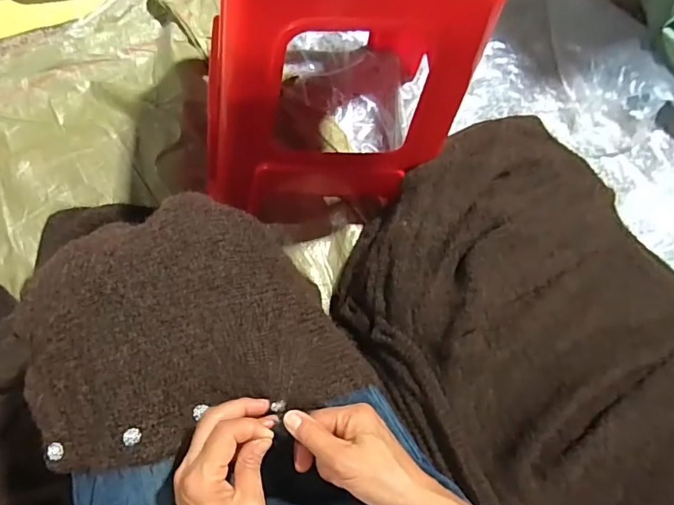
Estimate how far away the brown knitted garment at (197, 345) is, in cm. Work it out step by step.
Opposite edges: (24, 390), (319, 291)
Real size ≈ 28.6 cm
Size in the image = √((319 − 24)² + (390 − 291)²) = 311 px
Focal length ≈ 480 px
Depth = focal length × real size / size in the image = 480 × 28.6 / 311 = 44.1 cm
